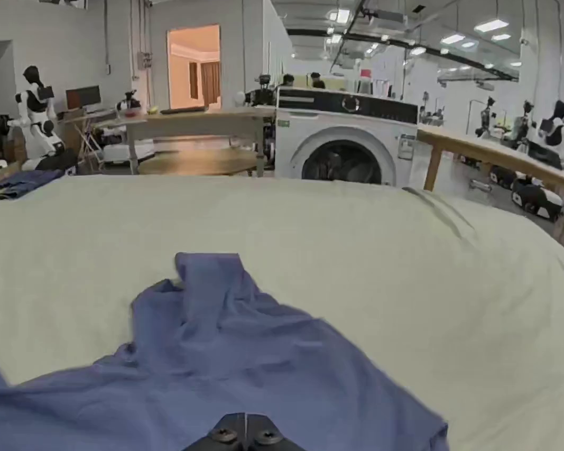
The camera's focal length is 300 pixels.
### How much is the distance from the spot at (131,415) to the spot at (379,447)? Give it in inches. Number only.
7.8

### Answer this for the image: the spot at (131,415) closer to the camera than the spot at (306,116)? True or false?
True

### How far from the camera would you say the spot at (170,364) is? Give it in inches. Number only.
9.1

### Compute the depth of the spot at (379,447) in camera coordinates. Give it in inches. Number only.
7.0

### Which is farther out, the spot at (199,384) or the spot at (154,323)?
spot at (154,323)

